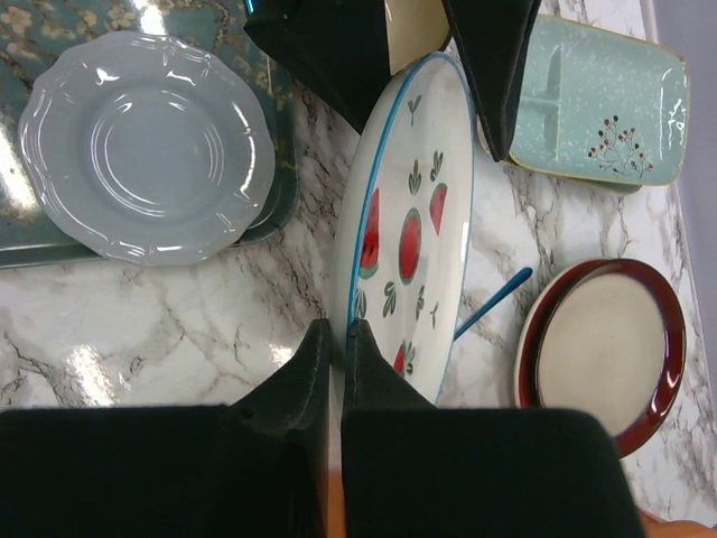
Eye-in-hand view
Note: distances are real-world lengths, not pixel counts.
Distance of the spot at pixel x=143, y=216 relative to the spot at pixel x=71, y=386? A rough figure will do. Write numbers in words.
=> Thirteen centimetres
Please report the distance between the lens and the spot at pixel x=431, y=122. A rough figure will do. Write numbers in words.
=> Twenty-one centimetres
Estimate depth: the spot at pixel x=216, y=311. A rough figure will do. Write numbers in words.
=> Thirty-three centimetres
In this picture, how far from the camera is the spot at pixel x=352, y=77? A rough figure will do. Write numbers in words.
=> Eighteen centimetres
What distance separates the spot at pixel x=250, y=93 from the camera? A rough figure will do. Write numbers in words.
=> Thirty centimetres
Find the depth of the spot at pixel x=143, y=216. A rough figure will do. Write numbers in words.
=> Twenty-nine centimetres
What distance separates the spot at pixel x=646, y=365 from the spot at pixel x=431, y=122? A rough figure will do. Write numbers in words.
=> Forty-one centimetres
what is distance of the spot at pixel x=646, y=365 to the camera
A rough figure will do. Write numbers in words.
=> Forty-six centimetres
